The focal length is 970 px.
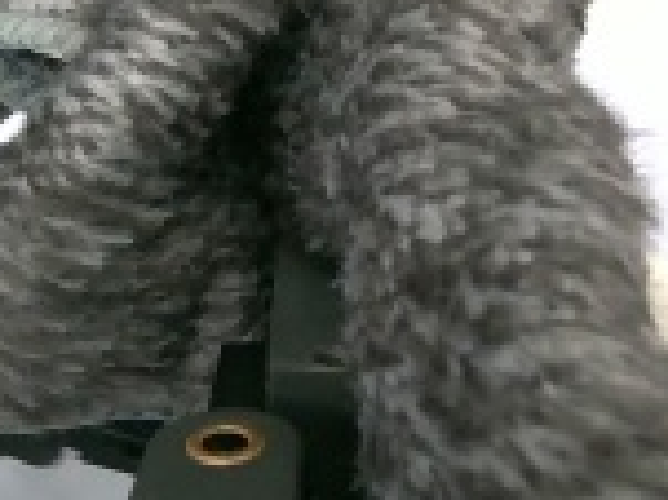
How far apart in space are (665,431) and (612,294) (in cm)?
1.0

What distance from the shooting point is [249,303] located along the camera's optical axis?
0.10 meters

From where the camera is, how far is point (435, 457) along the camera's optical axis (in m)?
0.07

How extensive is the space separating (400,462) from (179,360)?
42 millimetres

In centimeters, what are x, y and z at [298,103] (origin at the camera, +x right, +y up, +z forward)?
(-0.3, 1.4, 9.3)

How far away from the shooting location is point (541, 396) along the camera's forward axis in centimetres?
6.5

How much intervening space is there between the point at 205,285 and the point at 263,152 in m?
0.01

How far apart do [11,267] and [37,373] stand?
0.01 meters

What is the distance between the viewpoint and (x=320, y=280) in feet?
0.32

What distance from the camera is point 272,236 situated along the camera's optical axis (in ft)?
0.34

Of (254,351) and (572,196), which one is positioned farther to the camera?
(254,351)

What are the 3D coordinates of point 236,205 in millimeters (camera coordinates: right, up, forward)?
(-10, 5, 100)

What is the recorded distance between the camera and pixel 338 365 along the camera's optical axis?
0.09 m

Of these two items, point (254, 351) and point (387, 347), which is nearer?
point (387, 347)

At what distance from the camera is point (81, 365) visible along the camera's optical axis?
0.10 metres

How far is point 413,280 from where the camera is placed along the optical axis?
74 mm

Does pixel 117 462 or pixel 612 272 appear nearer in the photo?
pixel 612 272

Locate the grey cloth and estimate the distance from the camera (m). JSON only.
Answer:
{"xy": [382, 148], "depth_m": 0.080}
